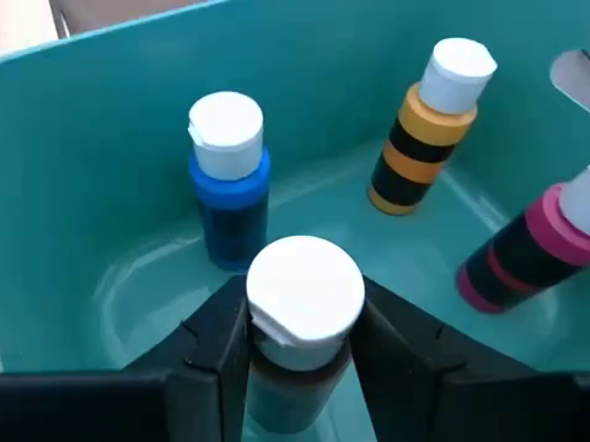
From this vantage point, how far off is pixel (508, 243) (cm)?
~18.7 centimetres
Depth check: which is nearer the camera, pixel (128, 166) or pixel (466, 259)?
pixel (128, 166)
Quick one: depth of pixel (327, 225) (cm)?
~23.9 centimetres
Estimate how far pixel (508, 243) lies from pixel (282, 178) in the physical scene. Report lengths in cm.
~12.1 centimetres
How far does the camera sit from pixel (202, 246) (cm)?
~21.7 centimetres
